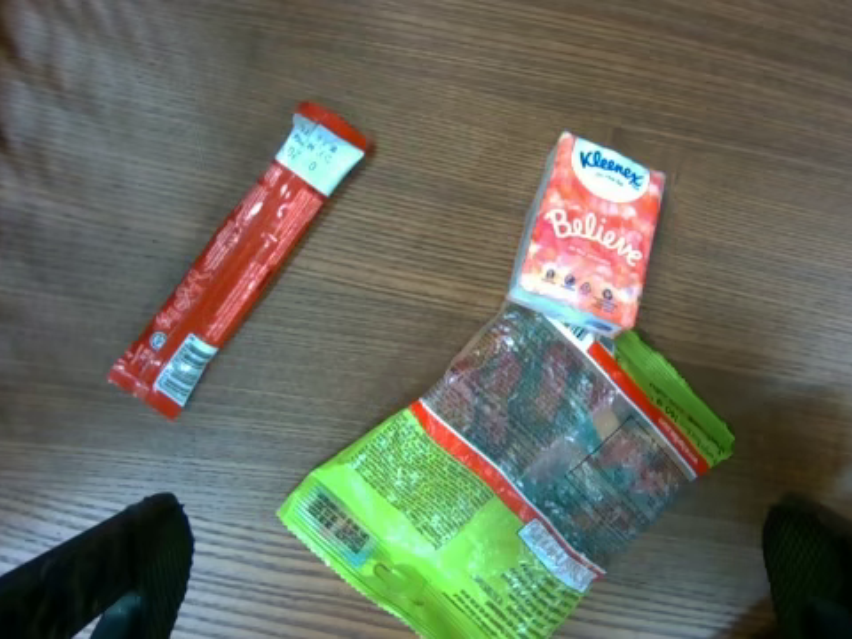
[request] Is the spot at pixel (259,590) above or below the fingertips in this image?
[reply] below
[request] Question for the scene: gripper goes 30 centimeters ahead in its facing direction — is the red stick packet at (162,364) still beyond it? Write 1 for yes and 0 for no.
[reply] 0
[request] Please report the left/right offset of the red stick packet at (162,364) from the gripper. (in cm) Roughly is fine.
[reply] 14 centimeters left
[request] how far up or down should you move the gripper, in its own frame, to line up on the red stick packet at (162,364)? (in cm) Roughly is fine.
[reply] 6 centimeters down
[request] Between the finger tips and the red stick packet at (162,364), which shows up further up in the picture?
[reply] the red stick packet at (162,364)
